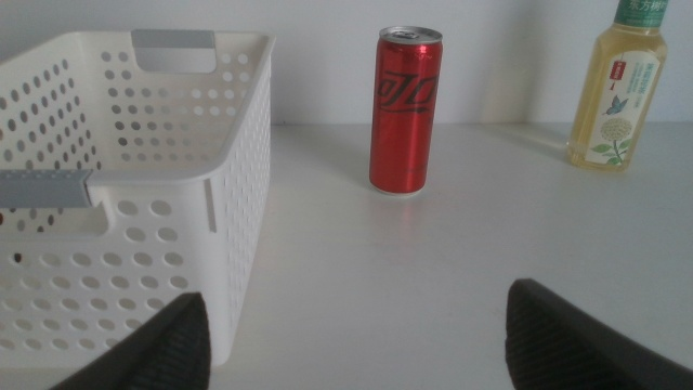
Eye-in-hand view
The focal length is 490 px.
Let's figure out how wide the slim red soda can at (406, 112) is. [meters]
0.053
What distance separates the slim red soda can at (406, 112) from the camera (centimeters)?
41.6
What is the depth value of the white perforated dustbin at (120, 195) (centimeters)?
21.8
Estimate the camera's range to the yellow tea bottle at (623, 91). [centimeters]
48.0
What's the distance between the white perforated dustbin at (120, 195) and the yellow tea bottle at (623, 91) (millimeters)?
464
